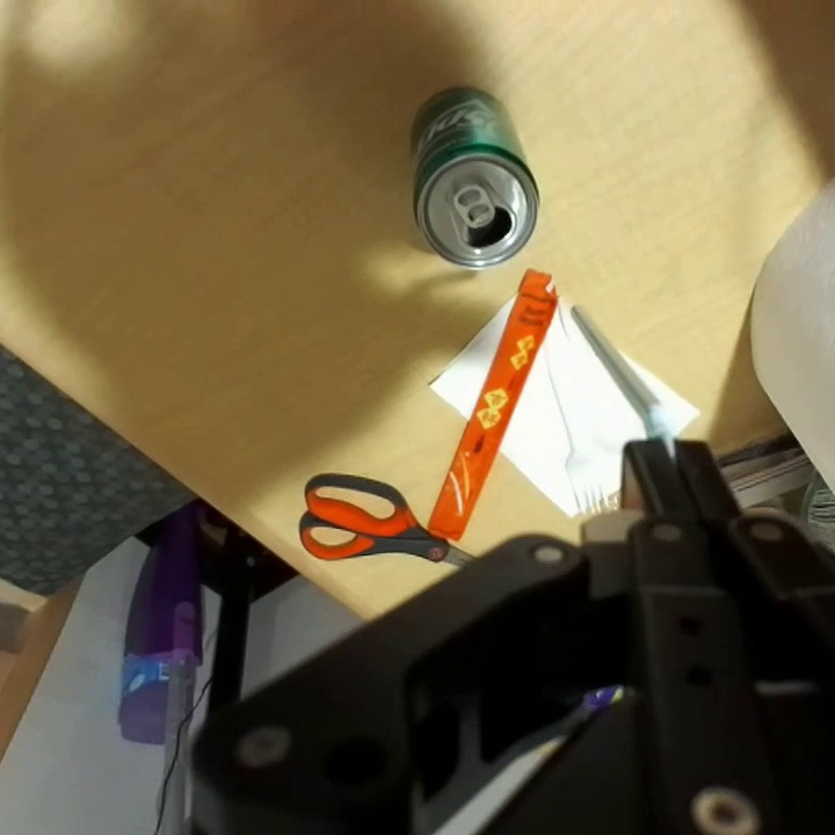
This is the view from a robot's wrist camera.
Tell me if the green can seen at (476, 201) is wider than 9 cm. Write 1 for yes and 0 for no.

0

